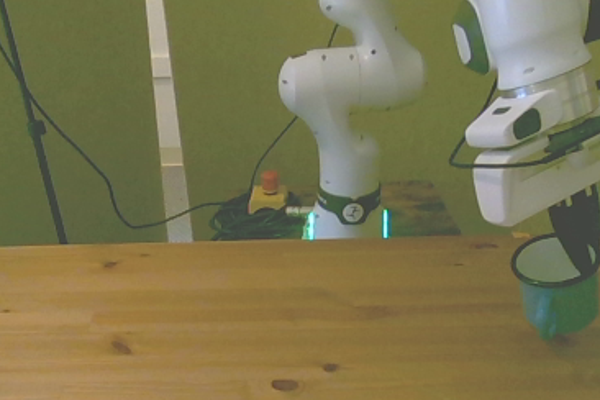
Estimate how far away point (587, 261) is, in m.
0.689
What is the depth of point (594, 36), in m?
0.680
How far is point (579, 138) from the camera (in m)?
0.650
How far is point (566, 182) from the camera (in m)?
0.652
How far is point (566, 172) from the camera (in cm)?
65.0
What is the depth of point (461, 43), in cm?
68.7
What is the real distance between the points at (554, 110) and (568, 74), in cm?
3.3
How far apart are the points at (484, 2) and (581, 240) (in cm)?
26.4
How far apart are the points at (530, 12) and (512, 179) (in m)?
0.151
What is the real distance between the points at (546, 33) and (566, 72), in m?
0.043
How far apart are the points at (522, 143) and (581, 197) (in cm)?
11.2
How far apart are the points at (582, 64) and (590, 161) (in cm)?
10.0
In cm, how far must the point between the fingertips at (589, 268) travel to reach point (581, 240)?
4.3
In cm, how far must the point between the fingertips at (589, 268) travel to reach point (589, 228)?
4.9
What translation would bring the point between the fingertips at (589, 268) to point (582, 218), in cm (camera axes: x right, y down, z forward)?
-2.2, -5.1, -2.9
